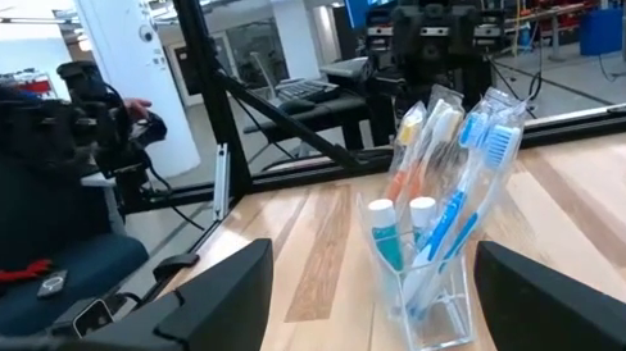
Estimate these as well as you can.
the cup at pixel (x=427, y=328) camera range (centimeters): 35
distant one of the spot at (x=359, y=22), the spot at (x=198, y=167): spot at (x=198, y=167)
lens-to-spot at (x=359, y=336) distance (centimeters): 36
lens-to-spot at (x=77, y=49) distance (centimeters): 509
distance camera to the spot at (x=85, y=265) (centimeters): 146
farther from lens, the spot at (x=358, y=255) or the spot at (x=447, y=350): spot at (x=358, y=255)
straight-line distance the cup at pixel (x=427, y=328) to the spot at (x=85, y=265) (centimeters): 143
